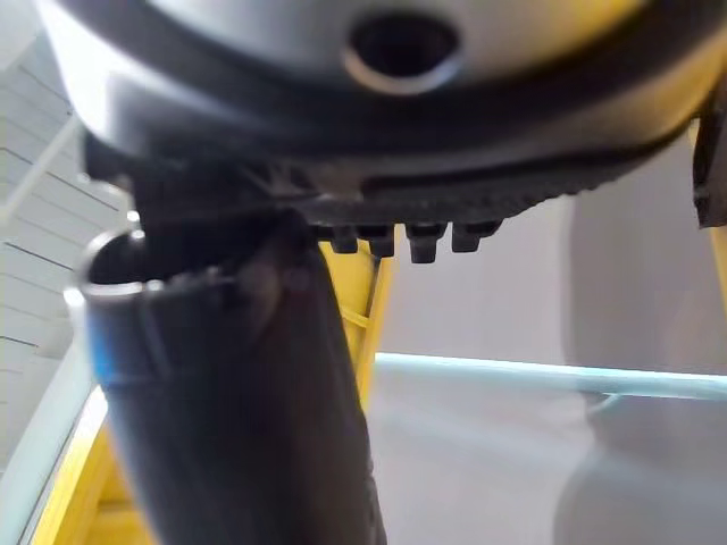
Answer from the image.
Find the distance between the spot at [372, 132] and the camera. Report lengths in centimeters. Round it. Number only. 5
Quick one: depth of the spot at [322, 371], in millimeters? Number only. 67
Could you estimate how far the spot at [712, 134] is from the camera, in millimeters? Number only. 94
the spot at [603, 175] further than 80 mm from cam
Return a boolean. False
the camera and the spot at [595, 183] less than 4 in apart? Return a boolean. True
